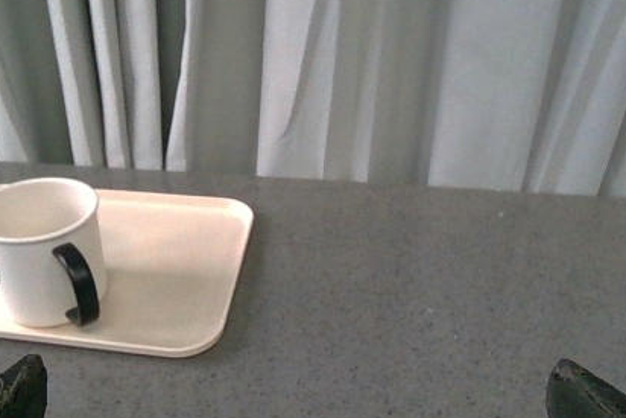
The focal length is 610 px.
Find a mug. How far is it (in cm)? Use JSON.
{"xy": [40, 271], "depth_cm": 43.9}
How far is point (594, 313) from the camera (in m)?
0.489
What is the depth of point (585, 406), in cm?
8.9
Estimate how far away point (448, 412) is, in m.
0.403
